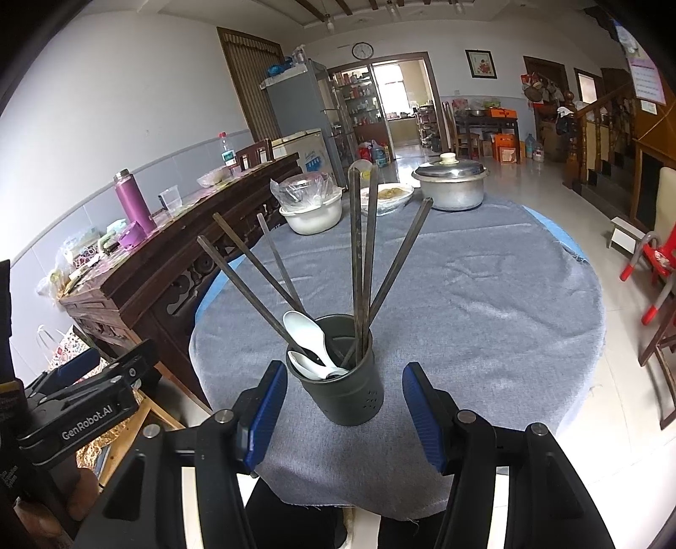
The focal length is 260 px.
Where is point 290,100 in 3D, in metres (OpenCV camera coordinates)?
(-0.613, -2.336, 2.381)

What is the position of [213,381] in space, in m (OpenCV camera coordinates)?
(-0.203, 0.132, 0.359)

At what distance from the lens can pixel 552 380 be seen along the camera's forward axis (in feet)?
0.71

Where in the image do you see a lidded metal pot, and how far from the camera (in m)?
[452,186], 0.551 m

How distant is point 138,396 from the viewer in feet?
2.37

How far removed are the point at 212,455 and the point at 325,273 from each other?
0.46 metres

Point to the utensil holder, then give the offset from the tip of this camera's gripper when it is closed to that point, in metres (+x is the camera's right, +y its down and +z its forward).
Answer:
(348, 378), offset (0.004, 0.029, 0.073)

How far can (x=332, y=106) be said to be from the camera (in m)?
2.75

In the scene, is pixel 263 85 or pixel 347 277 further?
pixel 263 85

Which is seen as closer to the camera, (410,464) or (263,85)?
(410,464)

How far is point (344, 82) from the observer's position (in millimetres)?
3470

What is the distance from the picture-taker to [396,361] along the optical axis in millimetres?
314

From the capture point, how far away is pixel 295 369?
0.21 metres

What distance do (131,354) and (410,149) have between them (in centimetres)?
535.6

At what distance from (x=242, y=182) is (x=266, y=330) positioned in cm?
54.3

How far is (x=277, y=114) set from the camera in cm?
252.4

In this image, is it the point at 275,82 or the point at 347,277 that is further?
the point at 275,82

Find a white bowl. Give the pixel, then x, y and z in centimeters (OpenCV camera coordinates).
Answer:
(312, 217), at (-7.7, -20.7, 64.9)

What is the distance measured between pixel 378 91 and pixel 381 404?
5.03 metres

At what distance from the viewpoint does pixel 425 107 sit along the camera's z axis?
3665 millimetres
